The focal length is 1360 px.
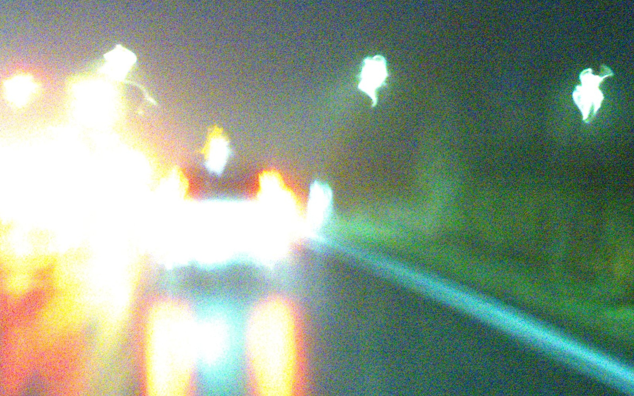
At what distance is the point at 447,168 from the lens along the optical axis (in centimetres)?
3109

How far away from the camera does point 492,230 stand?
29102mm

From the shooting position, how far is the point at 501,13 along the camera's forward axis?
103 ft

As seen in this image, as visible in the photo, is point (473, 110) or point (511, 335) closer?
point (511, 335)

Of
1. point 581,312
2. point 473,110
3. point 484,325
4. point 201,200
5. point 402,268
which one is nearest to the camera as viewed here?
point 484,325

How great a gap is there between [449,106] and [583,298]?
616 inches

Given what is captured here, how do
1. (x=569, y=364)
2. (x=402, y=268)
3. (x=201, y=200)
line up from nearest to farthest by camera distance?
1. (x=569, y=364)
2. (x=201, y=200)
3. (x=402, y=268)

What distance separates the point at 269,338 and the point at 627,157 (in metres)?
9.13

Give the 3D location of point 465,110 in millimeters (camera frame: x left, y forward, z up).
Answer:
(-3325, 30567, 1945)

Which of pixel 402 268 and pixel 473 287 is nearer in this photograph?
pixel 473 287

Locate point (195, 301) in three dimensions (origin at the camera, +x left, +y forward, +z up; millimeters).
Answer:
(1399, 15640, -1186)

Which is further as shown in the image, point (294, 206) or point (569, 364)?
point (294, 206)

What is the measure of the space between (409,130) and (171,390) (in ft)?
85.0

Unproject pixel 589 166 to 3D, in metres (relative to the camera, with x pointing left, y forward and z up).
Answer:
(-4.70, 23.48, 0.53)

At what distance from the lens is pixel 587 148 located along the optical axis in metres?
25.0

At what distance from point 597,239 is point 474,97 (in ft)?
29.8

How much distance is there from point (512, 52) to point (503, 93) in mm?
1413

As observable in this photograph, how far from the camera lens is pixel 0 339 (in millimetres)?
11302

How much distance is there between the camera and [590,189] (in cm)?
2355

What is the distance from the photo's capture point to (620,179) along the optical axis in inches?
840

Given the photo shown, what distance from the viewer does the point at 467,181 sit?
30783 mm

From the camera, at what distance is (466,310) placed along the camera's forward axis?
47.0 feet

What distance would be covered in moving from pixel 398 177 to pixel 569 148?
12.1 m
